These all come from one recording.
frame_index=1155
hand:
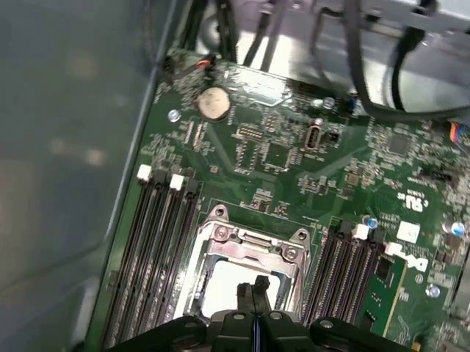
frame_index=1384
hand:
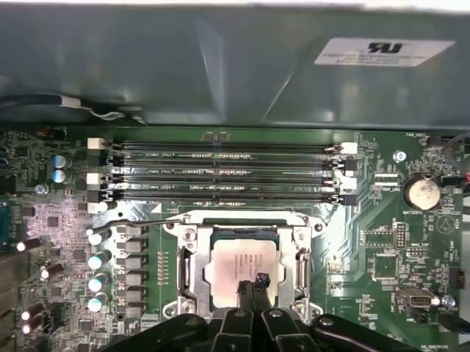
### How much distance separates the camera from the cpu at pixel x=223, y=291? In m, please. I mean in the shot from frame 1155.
0.184 meters

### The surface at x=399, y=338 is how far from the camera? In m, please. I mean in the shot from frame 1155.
0.191 meters

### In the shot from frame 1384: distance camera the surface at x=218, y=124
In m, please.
0.184 meters

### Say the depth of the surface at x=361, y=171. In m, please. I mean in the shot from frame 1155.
0.189 meters

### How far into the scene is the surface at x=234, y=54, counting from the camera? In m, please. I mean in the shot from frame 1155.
0.202 meters

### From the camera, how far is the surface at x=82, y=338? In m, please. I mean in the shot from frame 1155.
0.194 meters

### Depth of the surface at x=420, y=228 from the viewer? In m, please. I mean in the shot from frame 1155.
0.189 meters

